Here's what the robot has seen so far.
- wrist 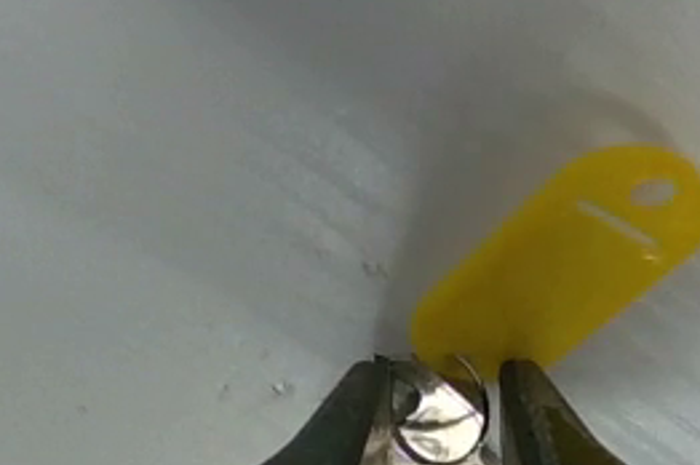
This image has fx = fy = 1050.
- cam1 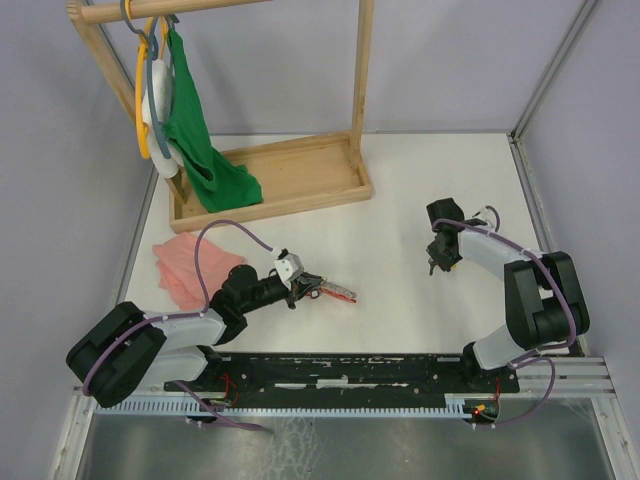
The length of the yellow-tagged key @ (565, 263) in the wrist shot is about 1.9 inches.
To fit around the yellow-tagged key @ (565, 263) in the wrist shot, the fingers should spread 0.8 inches.
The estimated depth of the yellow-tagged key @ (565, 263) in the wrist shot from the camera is 5.6 inches.
